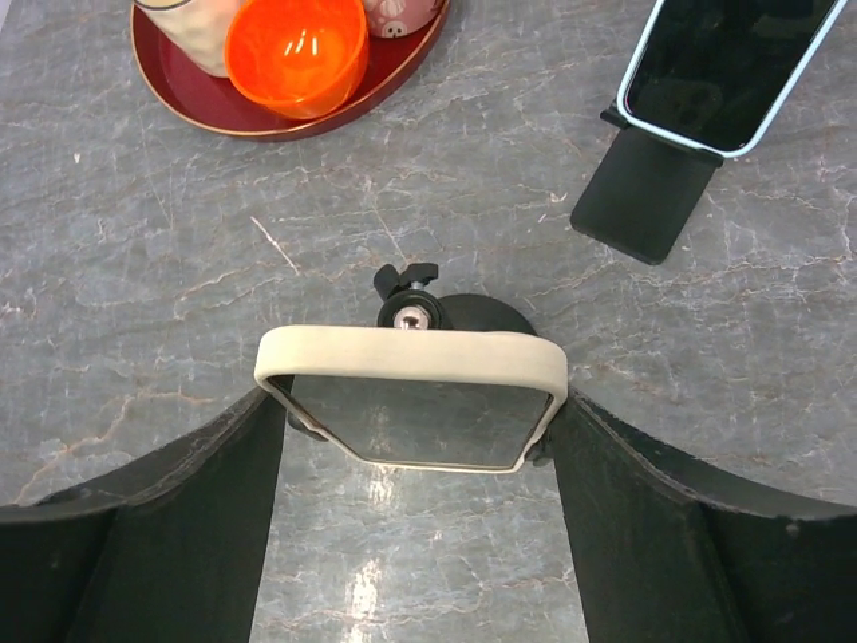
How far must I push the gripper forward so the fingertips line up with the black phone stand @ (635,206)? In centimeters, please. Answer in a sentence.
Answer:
The along-axis distance from the fingertips to the black phone stand @ (635,206) works out to 21.1 cm.
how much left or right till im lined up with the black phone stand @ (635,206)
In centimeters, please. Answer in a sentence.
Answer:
The horizontal offset in the image from the tool tip to the black phone stand @ (635,206) is 14.7 cm to the right.
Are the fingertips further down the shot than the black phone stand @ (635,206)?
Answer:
Yes.
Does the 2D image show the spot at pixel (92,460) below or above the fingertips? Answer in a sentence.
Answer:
The spot at pixel (92,460) appears below the fingertips in the 2D image.
